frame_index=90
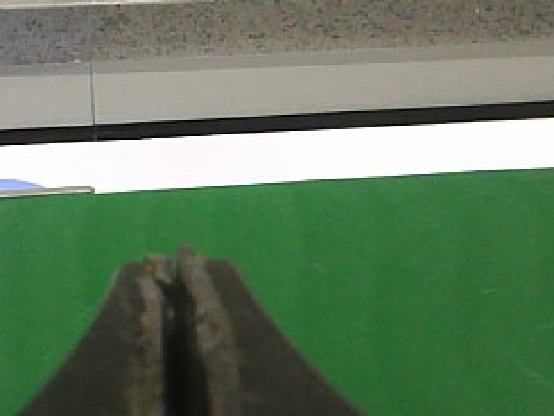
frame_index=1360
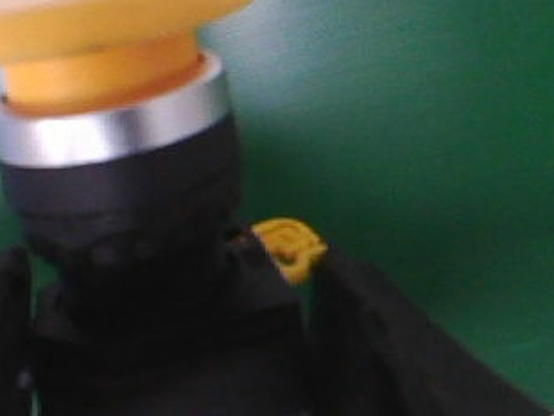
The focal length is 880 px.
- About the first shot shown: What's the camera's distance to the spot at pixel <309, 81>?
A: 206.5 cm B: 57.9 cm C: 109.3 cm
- B
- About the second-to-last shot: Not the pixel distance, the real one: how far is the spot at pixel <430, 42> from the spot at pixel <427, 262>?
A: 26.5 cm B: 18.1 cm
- A
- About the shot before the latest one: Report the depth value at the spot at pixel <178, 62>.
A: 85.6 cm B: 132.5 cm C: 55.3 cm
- C
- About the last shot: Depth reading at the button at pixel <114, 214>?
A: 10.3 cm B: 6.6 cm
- A
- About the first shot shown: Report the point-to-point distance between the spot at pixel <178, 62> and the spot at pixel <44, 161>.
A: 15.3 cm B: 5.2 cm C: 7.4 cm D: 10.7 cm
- D
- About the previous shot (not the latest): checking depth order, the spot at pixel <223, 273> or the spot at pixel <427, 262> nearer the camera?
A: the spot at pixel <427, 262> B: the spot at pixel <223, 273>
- B
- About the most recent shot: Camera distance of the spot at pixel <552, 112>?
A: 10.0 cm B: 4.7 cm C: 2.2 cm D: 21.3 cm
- D
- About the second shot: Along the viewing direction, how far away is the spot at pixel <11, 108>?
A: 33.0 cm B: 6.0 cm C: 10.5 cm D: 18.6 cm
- C
